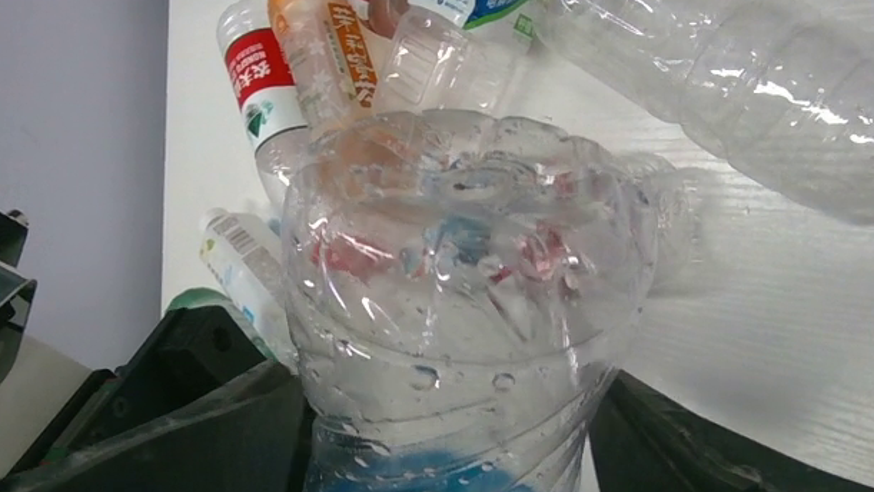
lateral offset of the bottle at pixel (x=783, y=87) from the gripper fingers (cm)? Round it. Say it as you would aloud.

Fifteen centimetres to the right.

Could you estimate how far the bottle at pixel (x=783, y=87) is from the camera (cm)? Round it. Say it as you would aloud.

Twenty-eight centimetres.

